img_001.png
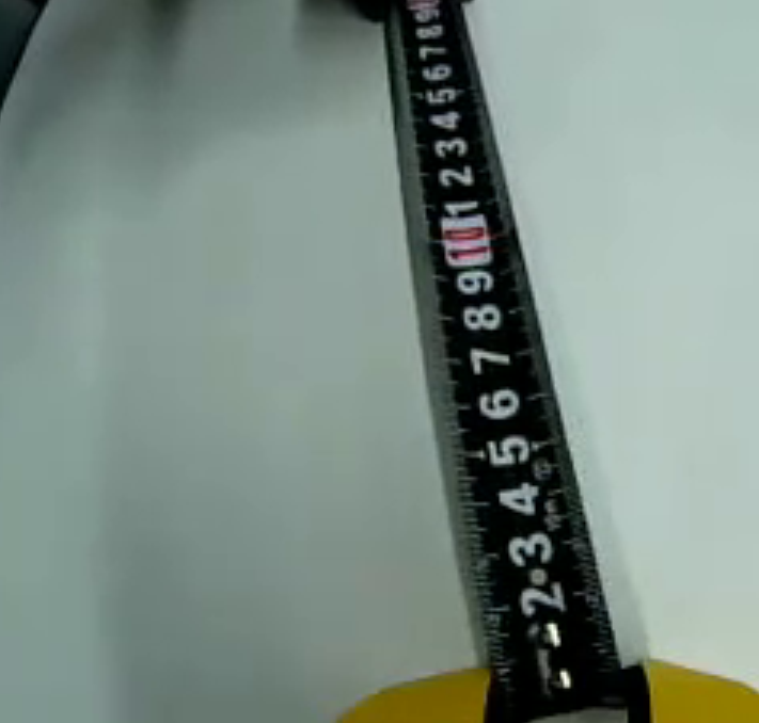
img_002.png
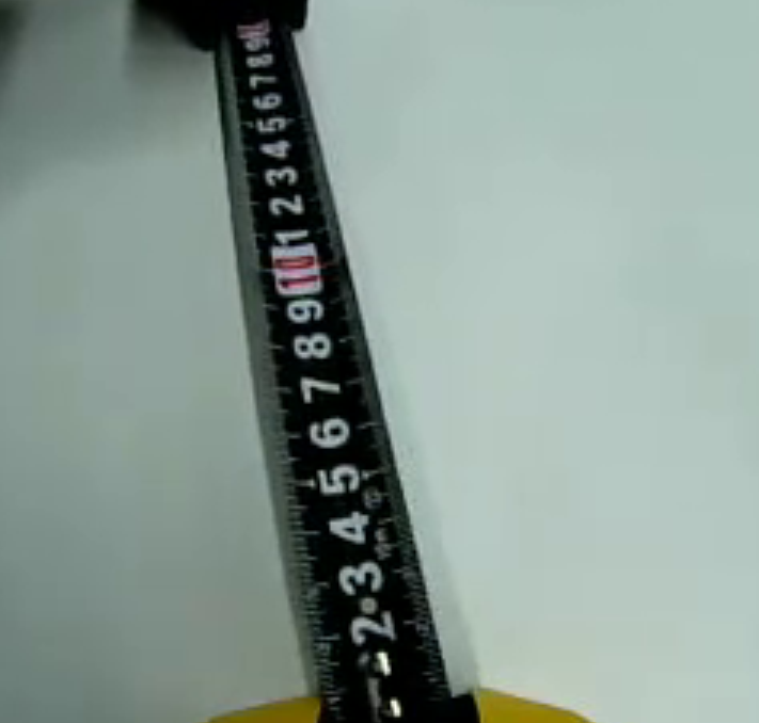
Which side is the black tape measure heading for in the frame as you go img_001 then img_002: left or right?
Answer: left
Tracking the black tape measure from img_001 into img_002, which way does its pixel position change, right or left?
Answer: left
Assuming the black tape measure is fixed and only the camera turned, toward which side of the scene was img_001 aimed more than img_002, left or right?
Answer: left
